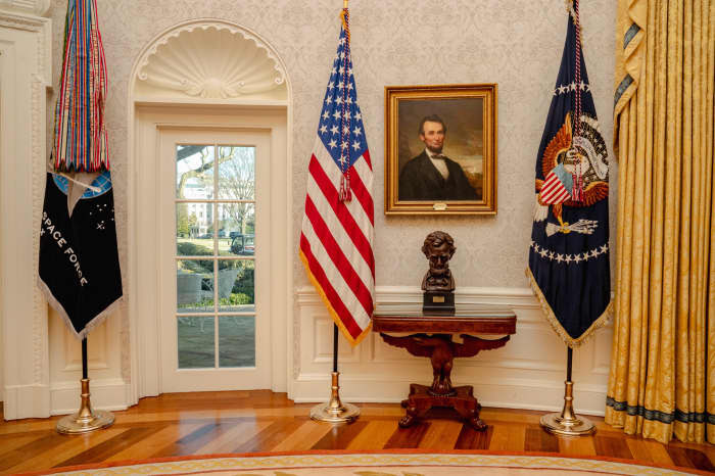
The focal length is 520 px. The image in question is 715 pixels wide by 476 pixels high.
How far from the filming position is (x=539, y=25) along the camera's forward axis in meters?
3.82

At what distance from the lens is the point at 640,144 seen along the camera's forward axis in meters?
3.39

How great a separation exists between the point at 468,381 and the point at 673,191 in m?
1.92

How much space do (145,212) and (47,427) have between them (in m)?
1.64

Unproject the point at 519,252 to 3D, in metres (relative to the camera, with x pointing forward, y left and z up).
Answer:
(3.91, -1.21, -0.11)

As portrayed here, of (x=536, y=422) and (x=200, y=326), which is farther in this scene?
(x=200, y=326)

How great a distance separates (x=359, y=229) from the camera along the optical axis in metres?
3.68

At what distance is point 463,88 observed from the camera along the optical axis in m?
3.89

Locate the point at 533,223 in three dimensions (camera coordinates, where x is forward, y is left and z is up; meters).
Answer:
(3.63, -1.22, 0.10)

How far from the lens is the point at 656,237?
333 cm

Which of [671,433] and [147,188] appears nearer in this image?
[671,433]

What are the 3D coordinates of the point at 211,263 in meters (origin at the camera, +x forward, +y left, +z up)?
(4.34, 1.21, -0.21)

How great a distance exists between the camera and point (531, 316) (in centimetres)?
389

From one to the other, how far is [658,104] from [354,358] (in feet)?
8.97

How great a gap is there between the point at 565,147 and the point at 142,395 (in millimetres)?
3667

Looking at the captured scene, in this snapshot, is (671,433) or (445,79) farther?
(445,79)

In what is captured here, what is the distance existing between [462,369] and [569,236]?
4.22 ft

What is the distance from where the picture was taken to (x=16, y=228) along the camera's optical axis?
12.1 ft

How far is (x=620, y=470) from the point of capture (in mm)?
2924

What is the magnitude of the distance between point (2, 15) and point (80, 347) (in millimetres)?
2362

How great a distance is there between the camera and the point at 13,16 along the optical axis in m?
3.58
